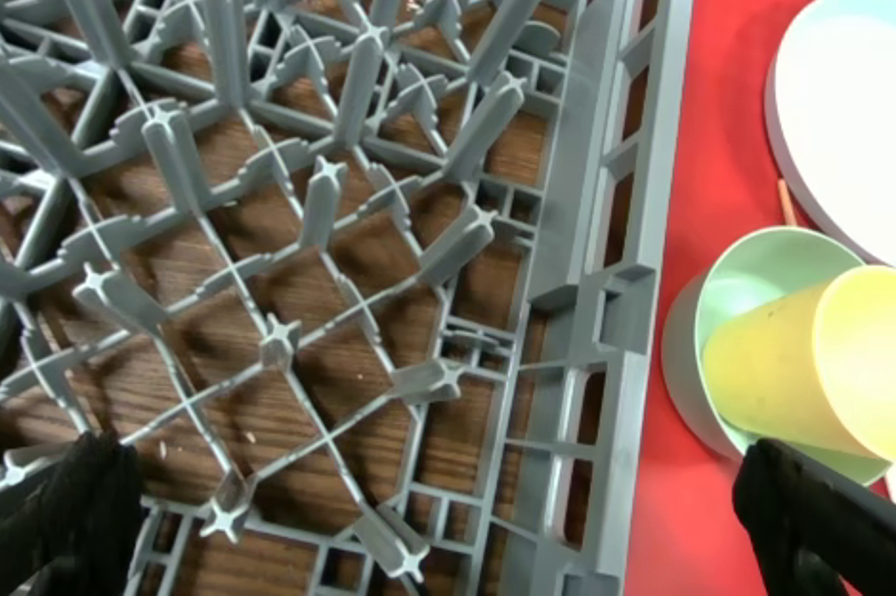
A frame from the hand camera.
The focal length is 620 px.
What's the horizontal offset of the light green bowl at (782, 258) from the tool tip in this view (cm)?
17.0 cm to the right
Please estimate how far the yellow cup at (837, 367) lies ahead of the gripper tips along its pointing axis. Answer in cm.
11.9 cm
Where is the yellow cup at (837, 367) left-right relative to the gripper fingers, and how far (cm)?
14.9 cm to the right
How far does the TCP still need to travel forward to reach the level of the light green bowl at (782, 258) (cm)?
20.7 cm
